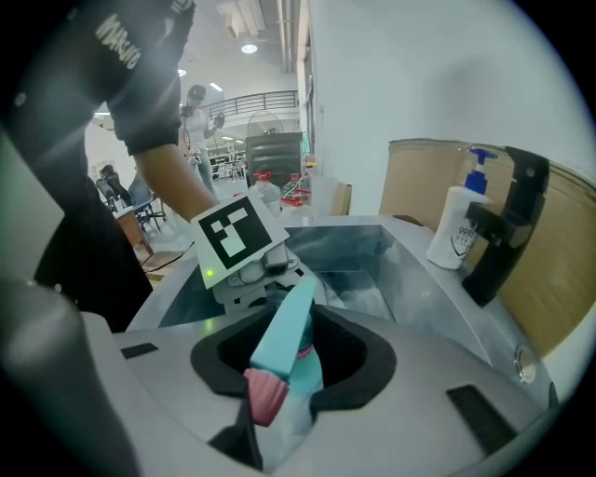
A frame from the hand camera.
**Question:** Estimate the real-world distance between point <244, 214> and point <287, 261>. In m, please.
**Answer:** 0.063 m

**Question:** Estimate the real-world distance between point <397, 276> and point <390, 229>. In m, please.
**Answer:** 0.097 m

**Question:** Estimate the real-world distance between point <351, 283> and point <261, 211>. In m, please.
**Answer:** 0.288 m

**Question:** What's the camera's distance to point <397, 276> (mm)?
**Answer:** 231 mm

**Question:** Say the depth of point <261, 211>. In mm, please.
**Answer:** 137 mm

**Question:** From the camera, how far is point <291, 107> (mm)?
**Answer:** 4220 mm

